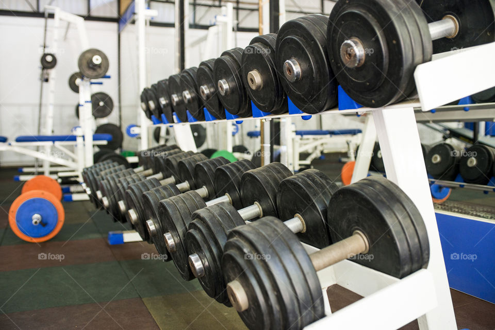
Determine the distance from the white painted metal post at pixel (419,194) to the dumbbell at pixel (293,272). (in cm) -> About 32.3 cm.
Determine the distance from point (255,278) to the black weight plate at pixel (212,245). (in cm) -> About 20.7 cm.
Determine the distance from point (316,38) to point (389,62). (in cm) -> About 19.2 cm.
Is the dumbbell at pixel (293,272) further away from the camera than the black weight plate at pixel (212,245)? Reply YES or NO. -> NO
Estimate depth: the white painted metal post at pixel (419,194). (in cm) -> Close to 104.3 cm.
